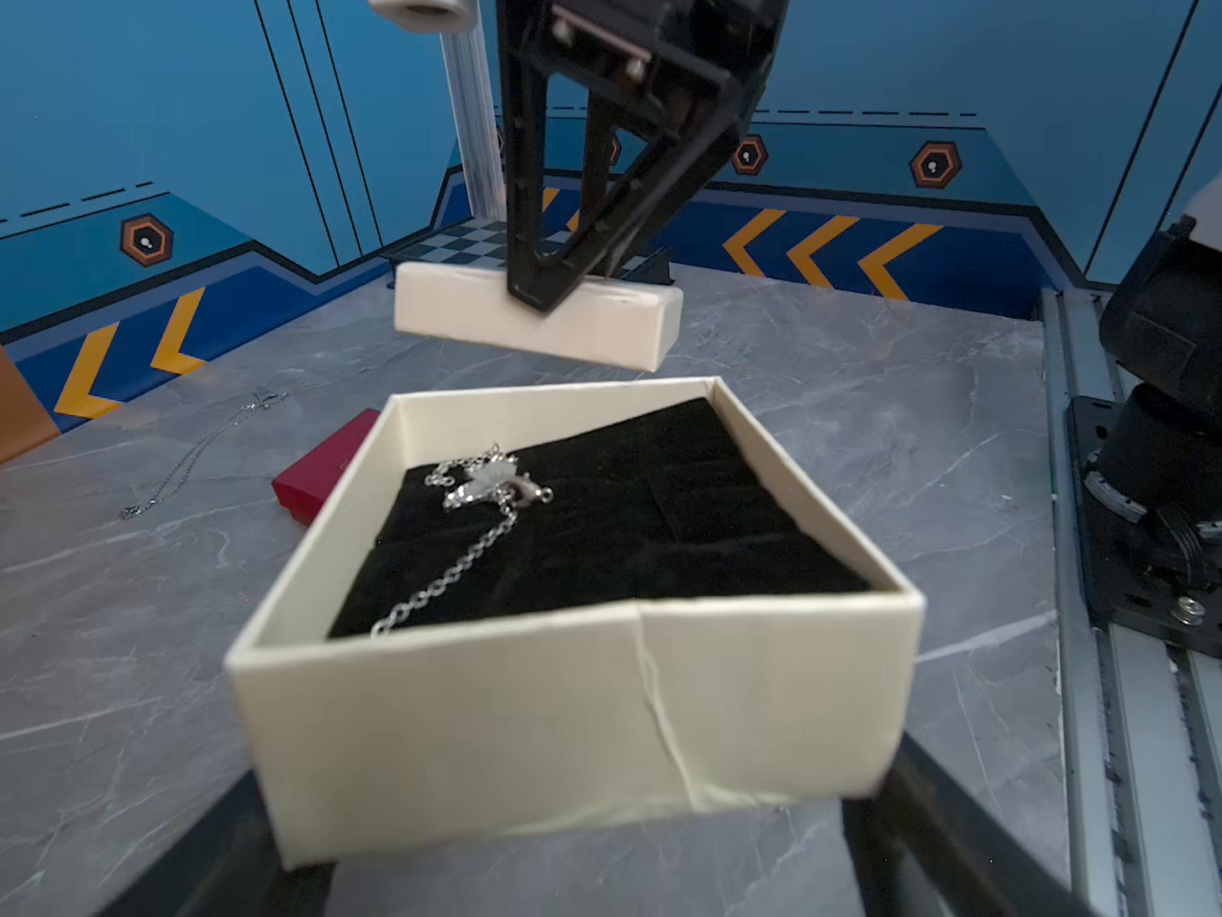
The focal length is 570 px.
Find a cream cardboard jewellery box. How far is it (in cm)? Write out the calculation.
Pixel: (622, 712)
Edge pixels: (234, 644), (890, 561)
Apparent span = √((890 - 234)² + (644 - 561)²) = 661 px
True span ≈ 7.8 cm
Depth = focal length × true span / apparent span = 570 × 7.8 / 661 = 6.7 cm
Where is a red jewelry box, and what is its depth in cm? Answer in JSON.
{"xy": [302, 484], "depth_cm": 35.6}
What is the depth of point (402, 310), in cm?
18.5
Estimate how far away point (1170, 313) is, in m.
0.272
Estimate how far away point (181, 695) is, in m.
0.287
